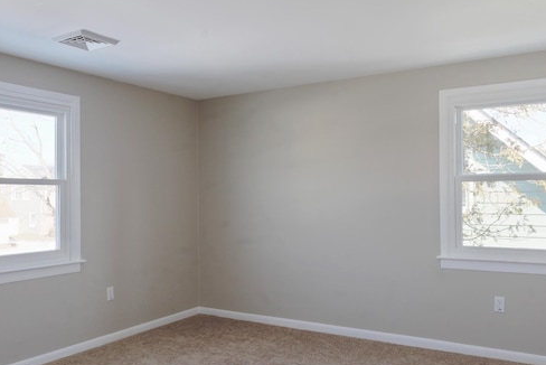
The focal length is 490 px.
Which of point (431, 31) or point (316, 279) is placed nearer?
point (431, 31)

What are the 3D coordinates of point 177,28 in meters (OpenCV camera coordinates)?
(-0.60, -0.96, 3.09)

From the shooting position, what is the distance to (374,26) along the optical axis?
3098 mm

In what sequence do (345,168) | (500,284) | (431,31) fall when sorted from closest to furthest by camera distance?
(431,31) → (500,284) → (345,168)

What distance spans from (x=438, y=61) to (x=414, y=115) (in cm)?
48

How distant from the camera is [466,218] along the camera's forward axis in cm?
398

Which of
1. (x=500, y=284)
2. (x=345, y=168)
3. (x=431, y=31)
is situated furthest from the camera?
(x=345, y=168)

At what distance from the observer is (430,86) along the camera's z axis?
13.4 feet

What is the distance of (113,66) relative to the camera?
395cm

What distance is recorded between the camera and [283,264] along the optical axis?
4826 millimetres

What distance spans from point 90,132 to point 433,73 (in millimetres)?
2926

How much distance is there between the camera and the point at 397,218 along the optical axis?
13.8 feet

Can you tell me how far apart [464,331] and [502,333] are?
10.9 inches

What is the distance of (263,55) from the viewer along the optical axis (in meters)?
3.72

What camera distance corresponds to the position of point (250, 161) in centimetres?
505

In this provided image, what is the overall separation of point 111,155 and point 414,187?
2.66 meters

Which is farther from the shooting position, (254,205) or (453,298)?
(254,205)

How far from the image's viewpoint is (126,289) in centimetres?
449

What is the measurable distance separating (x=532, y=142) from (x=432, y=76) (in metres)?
0.93

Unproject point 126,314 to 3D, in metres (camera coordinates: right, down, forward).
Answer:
(-1.34, 1.21, 4.48)

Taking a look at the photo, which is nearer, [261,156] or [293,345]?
[293,345]

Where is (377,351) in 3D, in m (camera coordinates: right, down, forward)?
(0.85, 1.37, 4.00)

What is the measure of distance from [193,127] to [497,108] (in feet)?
9.82
